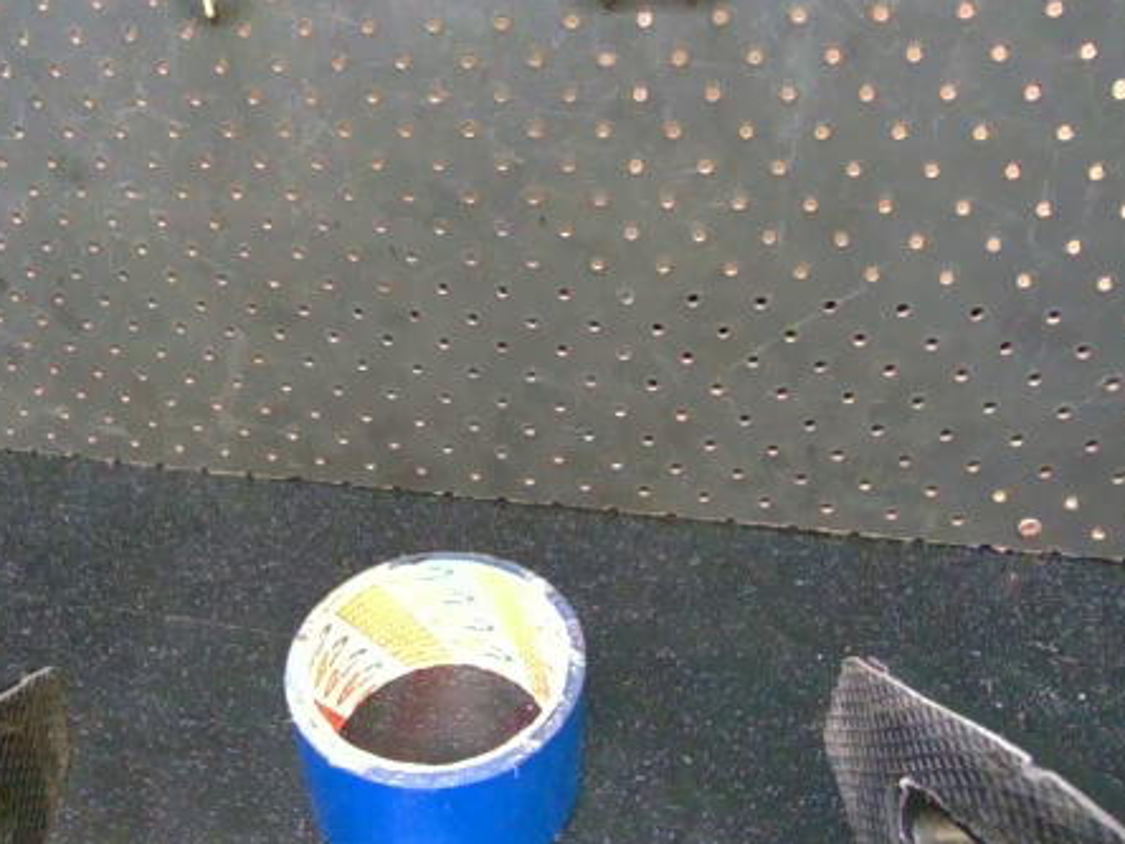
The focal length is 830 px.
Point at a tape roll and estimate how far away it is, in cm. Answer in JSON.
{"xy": [434, 667], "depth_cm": 30.5}
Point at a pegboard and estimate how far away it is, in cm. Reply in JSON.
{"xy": [771, 249], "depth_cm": 31.5}
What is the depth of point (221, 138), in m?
0.35
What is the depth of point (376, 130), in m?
0.33
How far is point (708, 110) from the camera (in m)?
0.30
